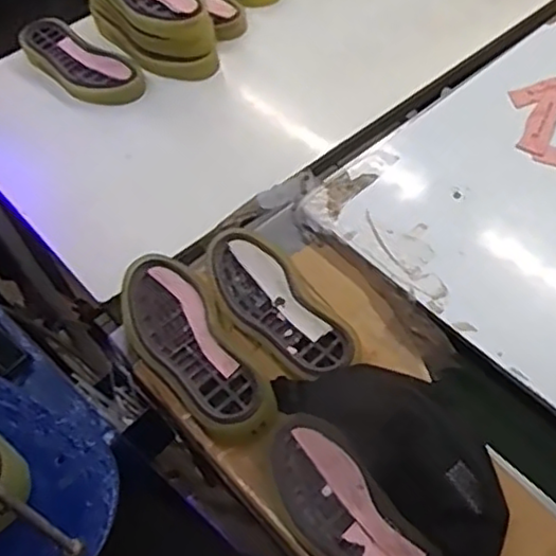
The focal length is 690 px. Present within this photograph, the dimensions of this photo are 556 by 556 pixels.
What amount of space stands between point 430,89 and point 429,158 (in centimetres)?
23.6

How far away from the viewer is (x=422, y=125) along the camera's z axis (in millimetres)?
1021

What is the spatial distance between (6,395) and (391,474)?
0.396 meters

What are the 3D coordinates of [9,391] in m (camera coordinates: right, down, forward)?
(-0.268, 0.114, 0.712)

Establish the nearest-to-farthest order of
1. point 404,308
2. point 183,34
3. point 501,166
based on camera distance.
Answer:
point 404,308
point 501,166
point 183,34

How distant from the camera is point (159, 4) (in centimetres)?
116.0

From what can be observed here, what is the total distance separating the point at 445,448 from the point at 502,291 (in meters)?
0.236

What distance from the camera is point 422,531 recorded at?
660 mm

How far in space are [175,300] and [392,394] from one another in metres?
0.312

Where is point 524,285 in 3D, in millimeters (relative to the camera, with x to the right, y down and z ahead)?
(304, 9, 824)

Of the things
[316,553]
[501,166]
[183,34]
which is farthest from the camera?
[183,34]

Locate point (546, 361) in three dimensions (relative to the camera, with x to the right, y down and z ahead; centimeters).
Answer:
(31.0, 9.6, 76.5)

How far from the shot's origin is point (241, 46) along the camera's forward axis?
1233 millimetres

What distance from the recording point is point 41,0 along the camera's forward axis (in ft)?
5.203

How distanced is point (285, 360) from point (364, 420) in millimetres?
142

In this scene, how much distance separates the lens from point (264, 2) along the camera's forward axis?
1306 millimetres

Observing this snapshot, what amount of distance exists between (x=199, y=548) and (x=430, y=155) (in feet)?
1.989

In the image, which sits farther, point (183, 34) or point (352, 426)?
point (183, 34)

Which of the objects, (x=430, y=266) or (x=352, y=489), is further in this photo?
(x=430, y=266)

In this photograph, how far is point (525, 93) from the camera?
102.7 cm

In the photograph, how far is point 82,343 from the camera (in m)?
1.449

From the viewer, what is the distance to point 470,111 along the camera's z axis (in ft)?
3.334

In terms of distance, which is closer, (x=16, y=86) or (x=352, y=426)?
(x=352, y=426)
